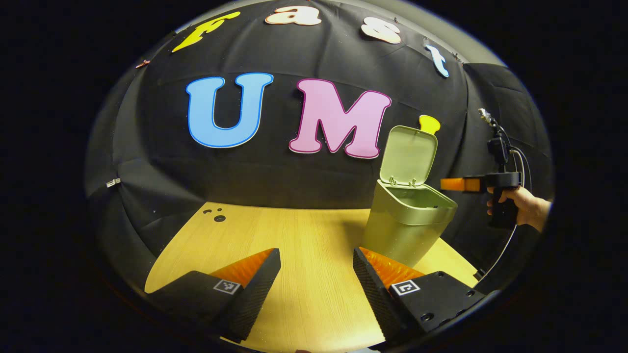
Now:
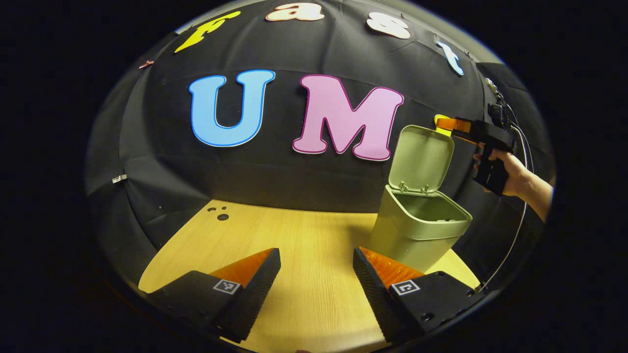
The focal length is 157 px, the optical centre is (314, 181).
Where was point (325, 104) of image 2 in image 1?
[319, 106]
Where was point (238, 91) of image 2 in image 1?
[236, 93]
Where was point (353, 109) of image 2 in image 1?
[345, 111]
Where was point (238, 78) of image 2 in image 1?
[237, 80]
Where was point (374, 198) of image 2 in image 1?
[365, 194]
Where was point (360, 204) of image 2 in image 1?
[353, 200]
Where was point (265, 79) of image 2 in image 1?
[264, 82]
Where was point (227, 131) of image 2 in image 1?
[225, 132]
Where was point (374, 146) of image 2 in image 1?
[364, 145]
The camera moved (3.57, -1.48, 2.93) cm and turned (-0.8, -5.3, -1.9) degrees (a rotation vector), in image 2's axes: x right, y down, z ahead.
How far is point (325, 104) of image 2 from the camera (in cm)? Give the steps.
Match in image 1: (319, 106)
Lens distortion: too large to triangulate
Depth: about 42.6 cm
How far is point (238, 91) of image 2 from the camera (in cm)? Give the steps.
Match in image 1: (236, 93)
Lens distortion: too large to triangulate
Depth: about 37.9 cm
